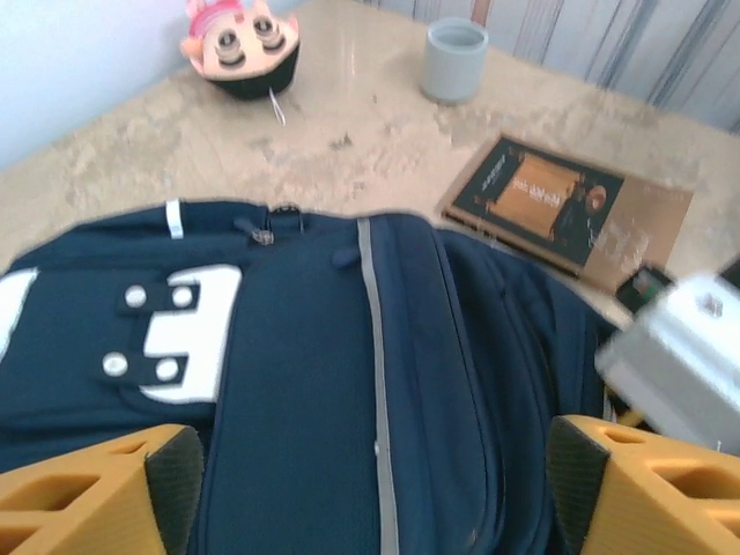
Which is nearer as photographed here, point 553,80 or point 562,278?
point 562,278

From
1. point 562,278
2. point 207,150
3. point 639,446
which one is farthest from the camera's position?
point 207,150

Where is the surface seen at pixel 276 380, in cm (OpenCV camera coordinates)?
(-5.6, 6.7, 28.3)

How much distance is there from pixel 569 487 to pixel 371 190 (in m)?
0.425

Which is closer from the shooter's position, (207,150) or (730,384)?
(730,384)

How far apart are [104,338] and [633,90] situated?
2.458 feet

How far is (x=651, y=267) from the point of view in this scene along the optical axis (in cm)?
19.5

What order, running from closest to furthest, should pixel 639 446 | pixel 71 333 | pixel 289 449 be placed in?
pixel 639 446
pixel 289 449
pixel 71 333

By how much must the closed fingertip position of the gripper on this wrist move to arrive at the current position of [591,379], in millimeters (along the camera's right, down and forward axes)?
(108, 17, 123)

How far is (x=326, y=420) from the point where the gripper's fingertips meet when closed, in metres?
0.176

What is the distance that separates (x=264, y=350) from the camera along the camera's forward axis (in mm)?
298

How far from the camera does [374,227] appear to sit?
1.051 feet

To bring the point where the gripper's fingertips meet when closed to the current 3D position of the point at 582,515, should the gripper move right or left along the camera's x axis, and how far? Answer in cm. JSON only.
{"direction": "right", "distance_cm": 3.8}

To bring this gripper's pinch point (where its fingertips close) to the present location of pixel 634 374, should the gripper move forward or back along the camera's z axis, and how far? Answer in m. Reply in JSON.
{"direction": "forward", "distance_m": 0.042}

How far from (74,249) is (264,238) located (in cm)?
15.1

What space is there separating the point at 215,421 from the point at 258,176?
29.8 cm

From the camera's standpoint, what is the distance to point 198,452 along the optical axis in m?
0.096

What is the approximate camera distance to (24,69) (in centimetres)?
50.1

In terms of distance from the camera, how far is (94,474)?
0.232 feet

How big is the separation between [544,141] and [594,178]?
9.4cm

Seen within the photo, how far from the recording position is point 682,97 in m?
0.633

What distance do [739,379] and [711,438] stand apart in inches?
0.74

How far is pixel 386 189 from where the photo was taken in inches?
19.27

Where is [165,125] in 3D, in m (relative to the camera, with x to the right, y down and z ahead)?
(-0.241, -0.180, 0.541)

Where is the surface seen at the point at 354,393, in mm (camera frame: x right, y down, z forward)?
(-6, 71, 268)

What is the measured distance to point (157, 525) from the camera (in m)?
0.078
